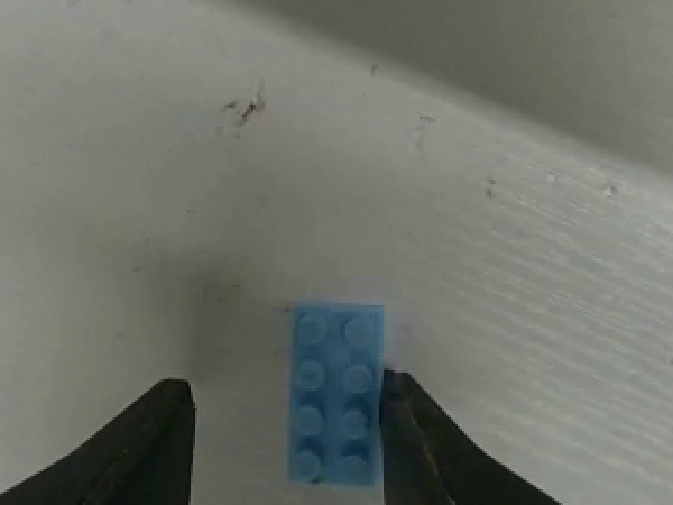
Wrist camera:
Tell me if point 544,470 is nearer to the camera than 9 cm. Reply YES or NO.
NO.
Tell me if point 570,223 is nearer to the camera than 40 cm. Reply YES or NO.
YES.
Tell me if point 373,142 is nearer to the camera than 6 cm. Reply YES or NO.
NO.
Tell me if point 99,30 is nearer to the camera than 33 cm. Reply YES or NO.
YES.
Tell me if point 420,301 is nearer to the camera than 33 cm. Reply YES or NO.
YES.
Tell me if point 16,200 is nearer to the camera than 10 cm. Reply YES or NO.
NO.
